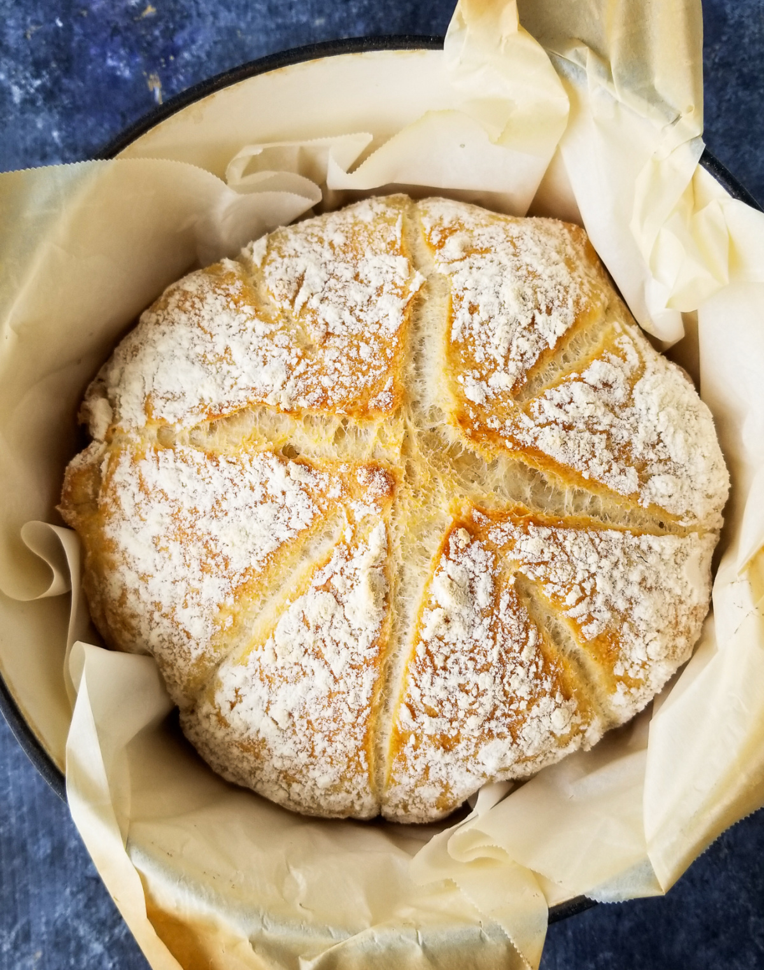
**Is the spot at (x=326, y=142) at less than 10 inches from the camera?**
No

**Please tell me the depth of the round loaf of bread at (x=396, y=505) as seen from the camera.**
15.6 inches

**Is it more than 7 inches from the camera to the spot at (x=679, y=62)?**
Yes

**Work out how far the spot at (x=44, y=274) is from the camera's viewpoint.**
15.9 inches

